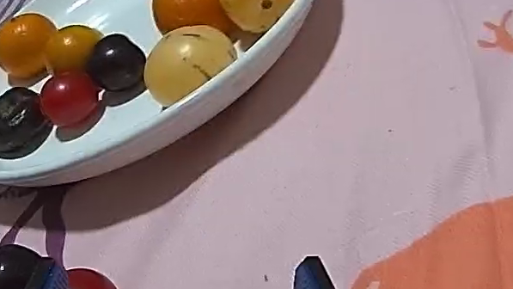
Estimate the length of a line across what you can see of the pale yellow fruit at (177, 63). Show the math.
Actual size ~ 4.2 cm
Endpoints: (147, 86), (221, 32)
Apparent size = sqrt((221 - 147)**2 + (86 - 32)**2) = 92 px
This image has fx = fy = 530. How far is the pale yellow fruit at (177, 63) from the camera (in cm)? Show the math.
Depth = focal length * actual size / apparent size = 530 * 4.2 / 92 = 24.2 cm
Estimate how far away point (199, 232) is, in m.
0.202
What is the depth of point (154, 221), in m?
0.219
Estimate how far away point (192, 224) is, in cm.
20.7
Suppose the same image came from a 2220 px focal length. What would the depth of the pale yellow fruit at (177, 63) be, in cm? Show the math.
Depth = focal length * actual size / apparent size = 2220 * 4.2 / 92 = 101.3 cm
